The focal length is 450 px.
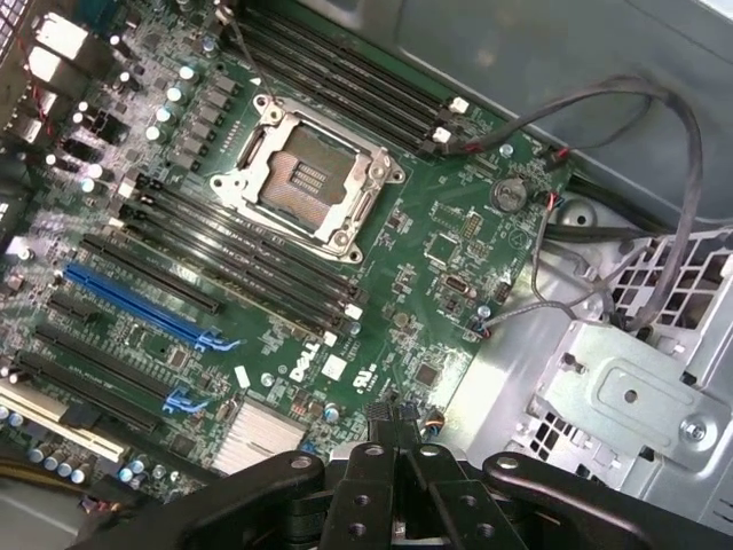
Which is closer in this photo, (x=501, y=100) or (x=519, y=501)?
(x=519, y=501)

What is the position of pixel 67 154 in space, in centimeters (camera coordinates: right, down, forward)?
(-18.0, -7.7, 27.0)

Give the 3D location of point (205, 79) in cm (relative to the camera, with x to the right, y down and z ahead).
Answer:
(-9.7, -12.2, 27.3)

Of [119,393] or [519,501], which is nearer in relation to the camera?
[519,501]

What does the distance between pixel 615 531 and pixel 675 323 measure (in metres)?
0.19

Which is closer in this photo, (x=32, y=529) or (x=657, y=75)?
(x=657, y=75)

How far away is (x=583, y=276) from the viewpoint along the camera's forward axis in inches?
11.83

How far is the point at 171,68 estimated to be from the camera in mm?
272

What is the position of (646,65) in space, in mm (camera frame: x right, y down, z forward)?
(115, -88, 183)

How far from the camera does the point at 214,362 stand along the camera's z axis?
0.28 metres

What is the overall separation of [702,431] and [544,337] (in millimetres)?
104

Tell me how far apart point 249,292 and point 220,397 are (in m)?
0.07

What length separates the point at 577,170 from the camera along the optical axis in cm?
29.7

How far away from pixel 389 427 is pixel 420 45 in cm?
21.7

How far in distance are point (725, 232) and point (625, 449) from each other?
0.12m

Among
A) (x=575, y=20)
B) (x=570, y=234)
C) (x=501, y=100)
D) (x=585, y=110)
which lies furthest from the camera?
(x=570, y=234)

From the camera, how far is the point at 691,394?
0.680 ft

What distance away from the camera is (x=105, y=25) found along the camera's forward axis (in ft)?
0.88

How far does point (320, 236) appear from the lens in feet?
0.90

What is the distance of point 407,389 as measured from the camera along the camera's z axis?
0.28 metres

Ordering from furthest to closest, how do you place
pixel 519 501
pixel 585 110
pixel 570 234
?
pixel 570 234 > pixel 585 110 > pixel 519 501

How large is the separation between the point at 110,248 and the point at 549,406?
256 millimetres

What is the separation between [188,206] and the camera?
27.2 centimetres
